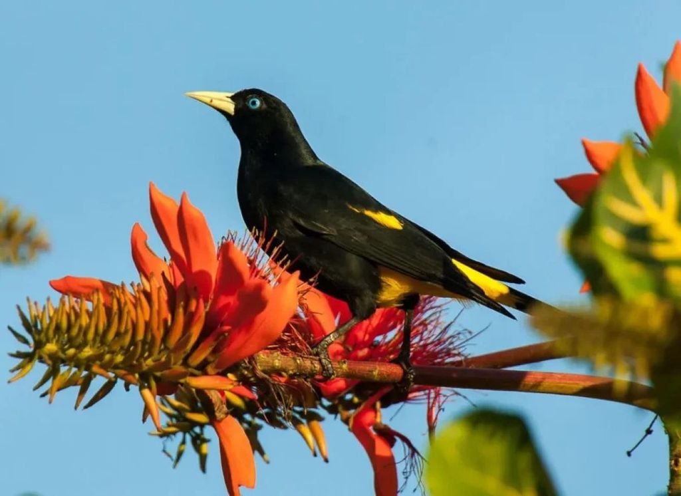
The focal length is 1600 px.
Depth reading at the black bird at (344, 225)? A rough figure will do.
About 96 cm.
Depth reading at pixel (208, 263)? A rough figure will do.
About 56 cm.
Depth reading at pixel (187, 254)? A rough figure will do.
About 56 cm.
